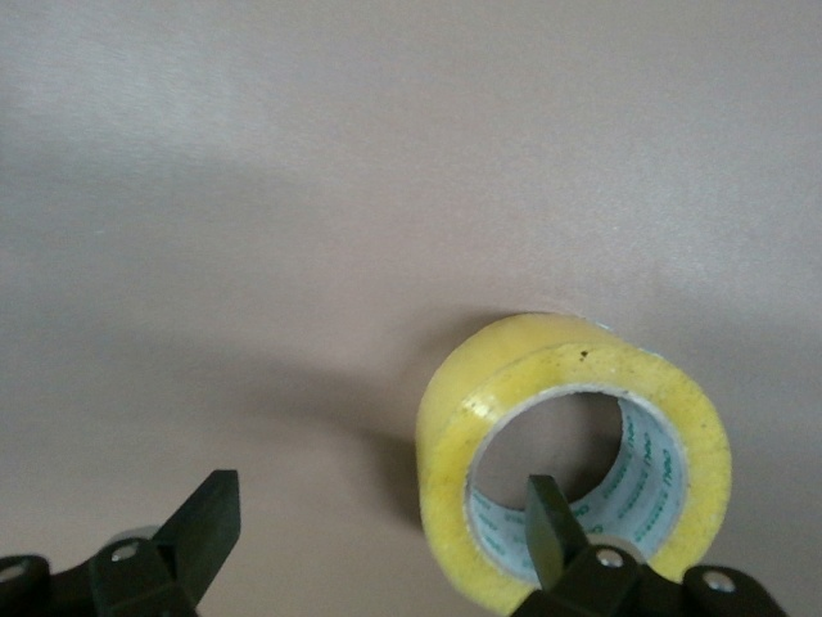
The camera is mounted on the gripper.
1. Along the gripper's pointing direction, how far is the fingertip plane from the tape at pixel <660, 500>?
Approx. 0.019 m.
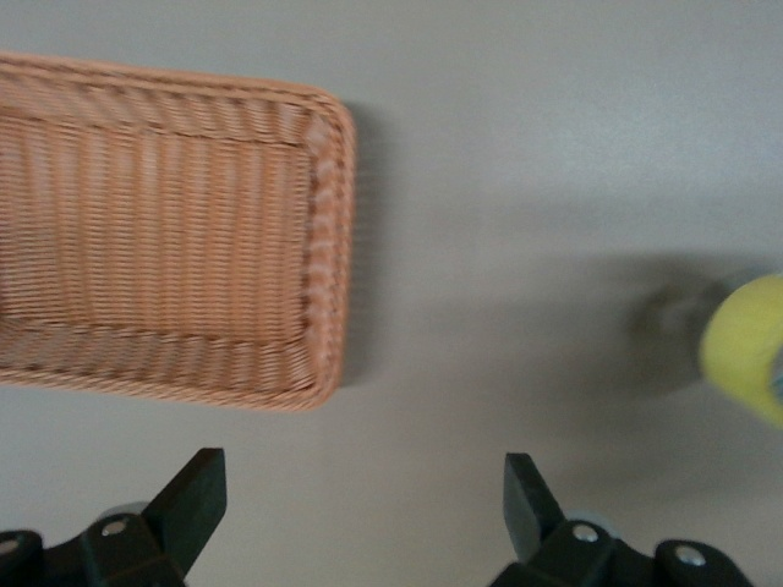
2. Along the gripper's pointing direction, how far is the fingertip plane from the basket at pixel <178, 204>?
Approx. 0.248 m.
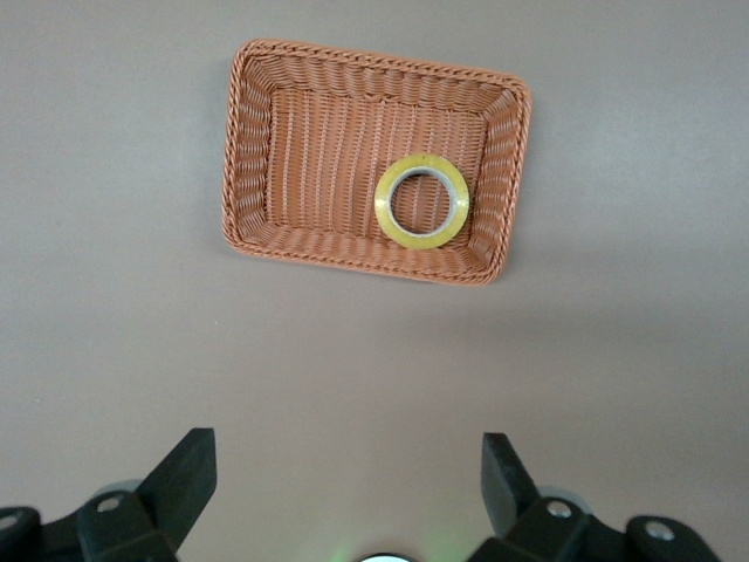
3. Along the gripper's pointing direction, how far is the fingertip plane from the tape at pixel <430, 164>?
Approx. 0.393 m.
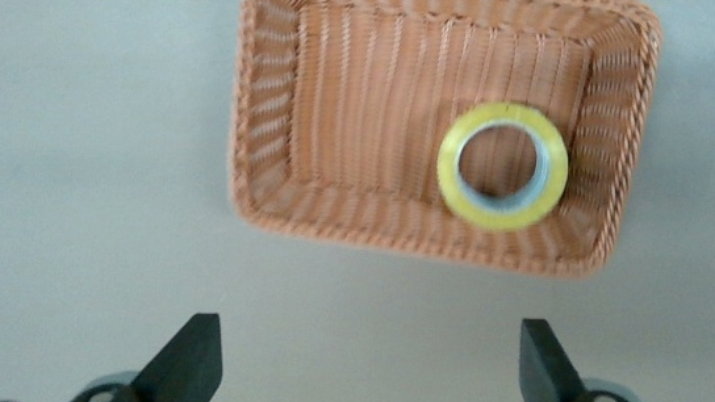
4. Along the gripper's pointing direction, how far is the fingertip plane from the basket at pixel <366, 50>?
Approx. 0.329 m.
